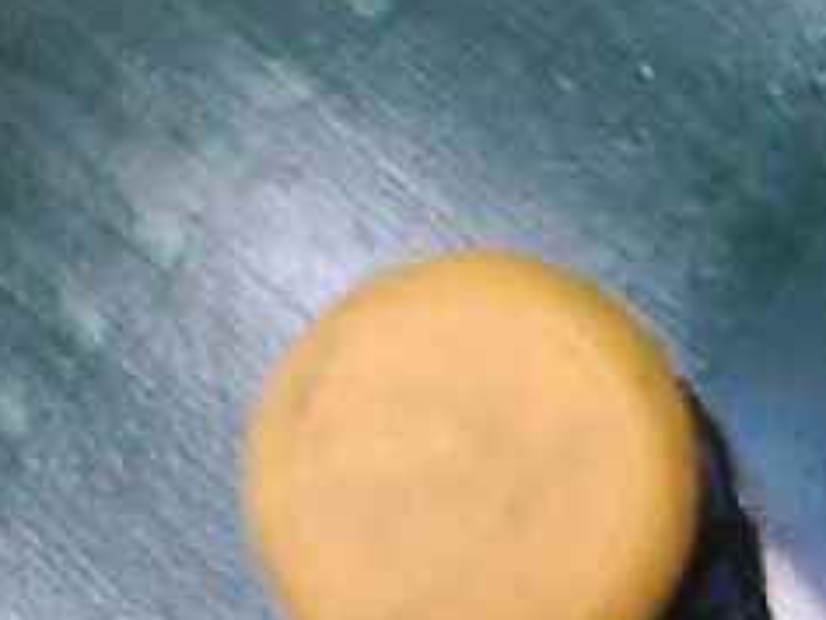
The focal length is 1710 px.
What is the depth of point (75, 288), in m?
0.214
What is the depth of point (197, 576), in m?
0.210
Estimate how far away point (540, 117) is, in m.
0.210
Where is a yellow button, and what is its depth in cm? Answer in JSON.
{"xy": [470, 439], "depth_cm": 13.7}
